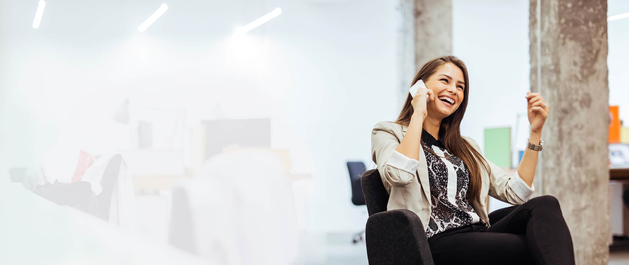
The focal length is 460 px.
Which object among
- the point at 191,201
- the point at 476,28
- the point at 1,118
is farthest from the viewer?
the point at 476,28

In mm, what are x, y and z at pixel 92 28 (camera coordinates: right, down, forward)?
(-1341, -629, 2750)

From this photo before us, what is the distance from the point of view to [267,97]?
10.8 ft

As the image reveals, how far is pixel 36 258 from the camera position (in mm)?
2473

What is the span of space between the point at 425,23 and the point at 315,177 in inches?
87.1

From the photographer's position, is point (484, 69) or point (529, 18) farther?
point (484, 69)

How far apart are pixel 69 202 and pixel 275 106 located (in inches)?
57.4

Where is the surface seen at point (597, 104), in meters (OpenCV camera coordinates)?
(1.76, -0.17, 2.84)

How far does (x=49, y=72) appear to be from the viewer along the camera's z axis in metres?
2.63

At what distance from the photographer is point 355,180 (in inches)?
124

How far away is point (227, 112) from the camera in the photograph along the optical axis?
3.12 metres

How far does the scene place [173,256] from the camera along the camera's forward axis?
283 centimetres

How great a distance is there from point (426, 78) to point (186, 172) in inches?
68.5

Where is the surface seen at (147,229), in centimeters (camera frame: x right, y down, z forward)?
(-102, 59, 279)

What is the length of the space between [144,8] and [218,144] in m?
0.98

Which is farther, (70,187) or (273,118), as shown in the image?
(273,118)

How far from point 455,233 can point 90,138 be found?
2116mm

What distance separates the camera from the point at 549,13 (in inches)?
116

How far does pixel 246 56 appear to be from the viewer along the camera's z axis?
322 centimetres

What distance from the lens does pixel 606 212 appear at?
2857 mm

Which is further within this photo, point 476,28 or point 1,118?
point 476,28

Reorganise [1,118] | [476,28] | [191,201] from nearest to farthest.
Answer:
1. [1,118]
2. [191,201]
3. [476,28]

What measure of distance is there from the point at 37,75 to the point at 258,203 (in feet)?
5.08
